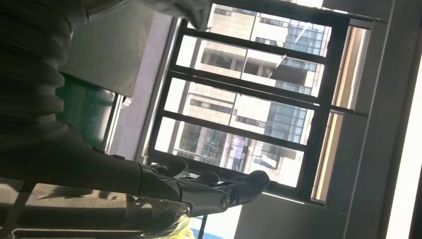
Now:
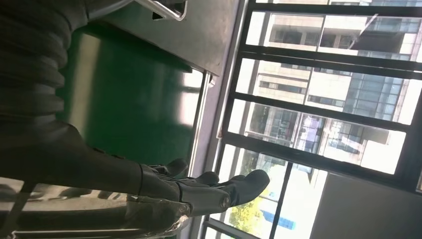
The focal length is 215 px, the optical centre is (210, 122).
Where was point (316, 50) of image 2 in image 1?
[240, 77]
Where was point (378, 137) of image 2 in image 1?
[290, 154]
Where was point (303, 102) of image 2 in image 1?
[229, 123]
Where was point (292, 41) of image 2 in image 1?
[224, 65]
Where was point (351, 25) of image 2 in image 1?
[270, 58]
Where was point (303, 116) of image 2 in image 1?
[231, 134]
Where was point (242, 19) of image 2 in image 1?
[173, 41]
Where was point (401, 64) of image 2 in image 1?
[305, 97]
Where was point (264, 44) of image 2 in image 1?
[195, 67]
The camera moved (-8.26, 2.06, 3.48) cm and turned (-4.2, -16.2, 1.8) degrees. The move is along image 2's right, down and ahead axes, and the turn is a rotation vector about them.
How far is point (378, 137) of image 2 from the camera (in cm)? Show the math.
Same point in image 1: (290, 154)
Lens distortion: small
Corrected for the turn = (290, 154) rotated by (4.2, 16.2, -1.8) degrees = (370, 138)
Shift in x = 370 - 378 = -8 px, too small to triangulate
Depth: about 201.1 cm
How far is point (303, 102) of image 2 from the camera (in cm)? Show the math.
Same point in image 1: (229, 123)
Lens distortion: small
Corrected for the turn = (229, 123) rotated by (4.2, 16.2, -1.8) degrees = (294, 105)
Shift in x = 294 - 303 = -9 px, too small to triangulate
Depth: about 229.6 cm
